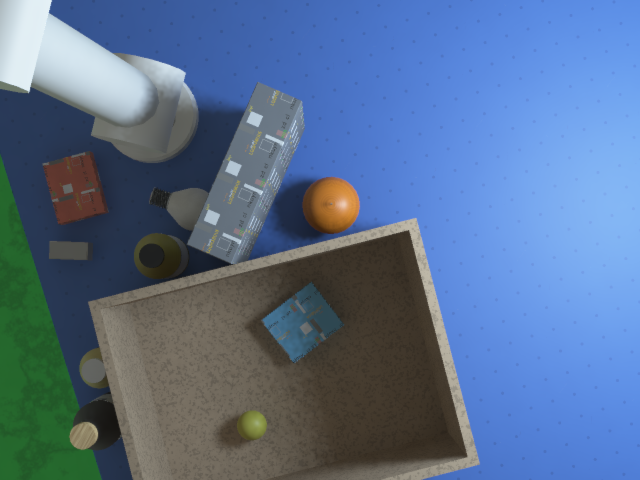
Tell me: the block at 71,250 or the box at 249,176, which is nearer the camera? Return JSON. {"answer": "box"}
Could you work out the distance between the box at 249,176 and pixel 67,62, in feet? Return JSON. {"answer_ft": 0.9}
Tell me the distance between the block at 71,250 and the ball at 251,425. Use feet. Return JSON. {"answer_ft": 1.1}
Relative to the camera, is pixel 67,62 farther off than pixel 586,227? Return JSON. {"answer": false}
Find the distance between pixel 404,317 and the camera. Use feet. Return JSON. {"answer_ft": 5.4}
